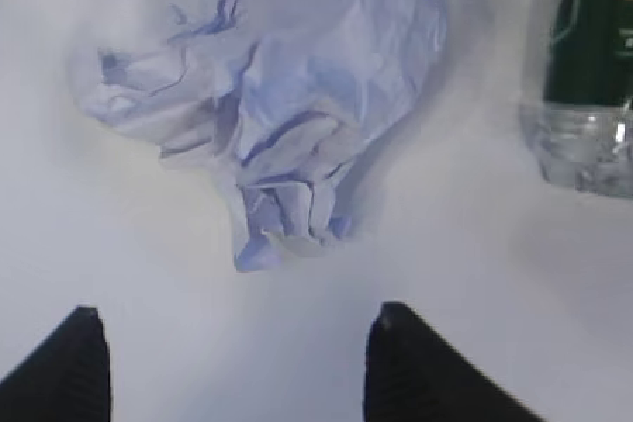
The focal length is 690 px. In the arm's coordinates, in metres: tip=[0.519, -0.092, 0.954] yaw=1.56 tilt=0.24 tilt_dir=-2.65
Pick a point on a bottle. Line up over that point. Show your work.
Bottle: at (612, 114)
Where the gripper would land: (266, 183)
Offset right in the image ≈ 0.105 m
Offset up in the image ≈ 0.026 m
Image right, in the arm's axes = (cos(yaw), sin(yaw)) = (cos(1.56), sin(1.56)) = (0.011, 1.000)
Image up, in the arm's axes = (-sin(yaw), cos(yaw)) = (-1.000, 0.011)
Move = offset right × image right + offset up × image up = 0.105 × (0.011, 1.000) + 0.026 × (-1.000, 0.011) = (-0.025, 0.105) m
Goal = tip + move = (0.519, -0.092) + (-0.025, 0.105) = (0.494, 0.013) m
Distance to move = √((-0.025)² + 0.105²) = 0.108 m
Lined up to begin with (within 0.02 m)? 0.108 ≥ 0.02, so no
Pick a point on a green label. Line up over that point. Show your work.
Green label: at (619, 37)
Where the gripper would land: (266, 183)
Offset right in the image ≈ 0.105 m
Offset up in the image ≈ 0.048 m
Image right, in the arm's axes = (cos(yaw), sin(yaw)) = (cos(1.56), sin(1.56)) = (0.011, 1.000)
Image up, in the arm's axes = (-sin(yaw), cos(yaw)) = (-1.000, 0.011)
Move = offset right × image right + offset up × image up = 0.105 × (0.011, 1.000) + 0.048 × (-1.000, 0.011) = (-0.047, 0.106) m
Goal = tip + move = (0.519, -0.092) + (-0.047, 0.106) = (0.472, 0.014) m
Distance to move = √((-0.047)² + 0.106²) = 0.116 m
Lined up to begin with (within 0.02 m)? 0.116 ≥ 0.02, so no
